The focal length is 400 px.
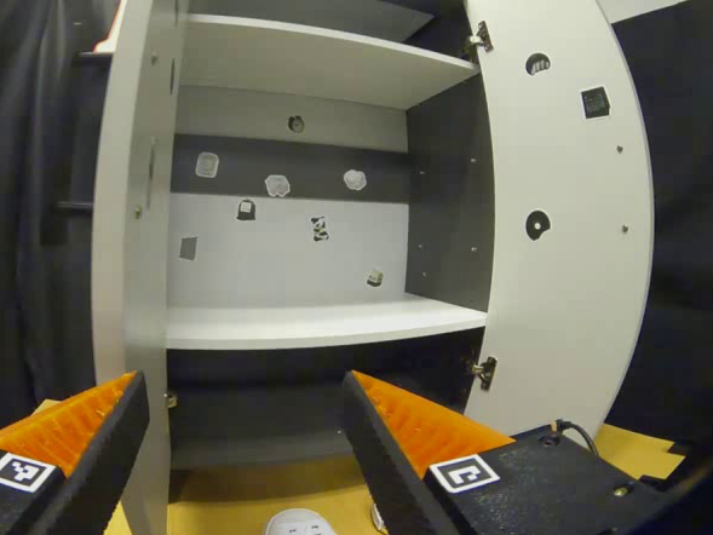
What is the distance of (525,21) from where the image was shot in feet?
1.392

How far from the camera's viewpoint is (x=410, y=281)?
790mm

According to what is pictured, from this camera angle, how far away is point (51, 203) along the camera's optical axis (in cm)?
64.3

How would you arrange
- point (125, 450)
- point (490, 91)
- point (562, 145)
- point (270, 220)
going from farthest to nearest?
point (270, 220), point (490, 91), point (562, 145), point (125, 450)

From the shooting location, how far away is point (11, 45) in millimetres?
461

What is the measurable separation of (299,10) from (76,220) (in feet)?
2.279

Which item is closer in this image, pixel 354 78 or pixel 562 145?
pixel 562 145

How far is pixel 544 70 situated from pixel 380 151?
39.2 cm

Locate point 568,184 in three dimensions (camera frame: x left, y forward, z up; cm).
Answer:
(-27.7, 43.0, 10.1)

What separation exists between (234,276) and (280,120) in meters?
0.342

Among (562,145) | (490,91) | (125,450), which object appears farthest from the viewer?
(490,91)

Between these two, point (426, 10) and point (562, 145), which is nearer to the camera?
point (562, 145)

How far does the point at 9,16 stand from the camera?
402 millimetres

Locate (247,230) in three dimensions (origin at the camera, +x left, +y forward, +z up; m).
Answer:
(0.195, 0.670, 0.074)

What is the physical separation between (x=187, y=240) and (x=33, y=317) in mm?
456

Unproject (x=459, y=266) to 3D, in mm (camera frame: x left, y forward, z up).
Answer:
(-178, 651, -4)

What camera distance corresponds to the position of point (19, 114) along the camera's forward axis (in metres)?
0.553

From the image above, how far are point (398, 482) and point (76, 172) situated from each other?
35.23 inches

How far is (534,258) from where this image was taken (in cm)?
49.2

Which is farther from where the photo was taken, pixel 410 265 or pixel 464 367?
pixel 410 265

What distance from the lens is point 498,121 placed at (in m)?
0.533

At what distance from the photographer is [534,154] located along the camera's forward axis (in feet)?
1.562

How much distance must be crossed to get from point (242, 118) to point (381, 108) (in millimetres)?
290
